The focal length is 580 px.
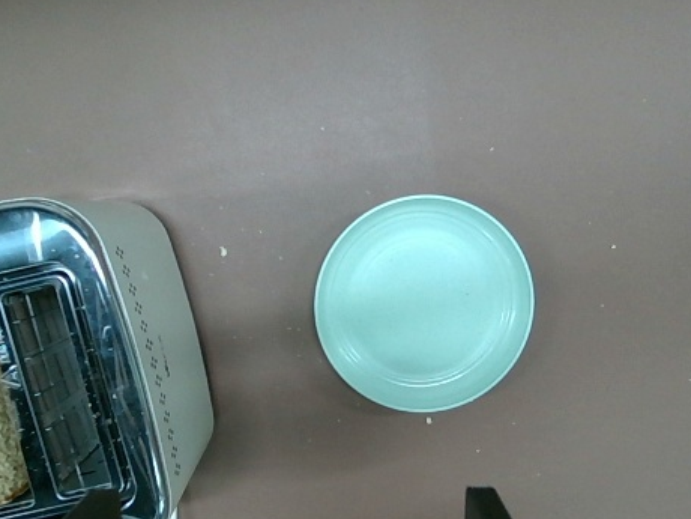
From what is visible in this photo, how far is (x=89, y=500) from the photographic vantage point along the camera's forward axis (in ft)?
0.452

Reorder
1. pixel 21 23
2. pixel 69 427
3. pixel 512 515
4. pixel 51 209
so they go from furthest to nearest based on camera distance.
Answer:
1. pixel 512 515
2. pixel 21 23
3. pixel 69 427
4. pixel 51 209

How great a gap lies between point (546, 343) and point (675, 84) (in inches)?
10.44

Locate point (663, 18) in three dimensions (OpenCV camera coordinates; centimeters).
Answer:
(28.7, -21.7, 53.7)

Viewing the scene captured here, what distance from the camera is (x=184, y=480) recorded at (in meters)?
0.422

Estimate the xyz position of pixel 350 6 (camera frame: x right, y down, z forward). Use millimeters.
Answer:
(4, -225, 526)

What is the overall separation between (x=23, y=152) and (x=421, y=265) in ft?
1.243

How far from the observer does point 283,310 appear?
0.547 meters

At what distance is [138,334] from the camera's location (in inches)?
15.05

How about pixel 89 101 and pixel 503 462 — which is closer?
pixel 89 101

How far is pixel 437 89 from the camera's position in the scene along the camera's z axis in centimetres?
53.5

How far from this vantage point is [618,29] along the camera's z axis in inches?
21.11

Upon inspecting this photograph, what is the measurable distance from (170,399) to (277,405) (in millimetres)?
156

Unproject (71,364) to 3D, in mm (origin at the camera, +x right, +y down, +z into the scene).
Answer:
(-205, 79, 427)

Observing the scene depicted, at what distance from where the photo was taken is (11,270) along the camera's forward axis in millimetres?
351

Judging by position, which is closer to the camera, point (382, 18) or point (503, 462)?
point (382, 18)

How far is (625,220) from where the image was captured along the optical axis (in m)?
0.552

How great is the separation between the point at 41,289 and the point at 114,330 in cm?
8.2

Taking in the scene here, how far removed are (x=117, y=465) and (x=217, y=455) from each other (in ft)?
0.651

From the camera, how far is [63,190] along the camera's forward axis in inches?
20.86

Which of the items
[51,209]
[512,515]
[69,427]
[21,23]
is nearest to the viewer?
[51,209]

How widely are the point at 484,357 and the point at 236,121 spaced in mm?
315

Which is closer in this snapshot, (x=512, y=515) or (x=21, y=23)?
(x=21, y=23)
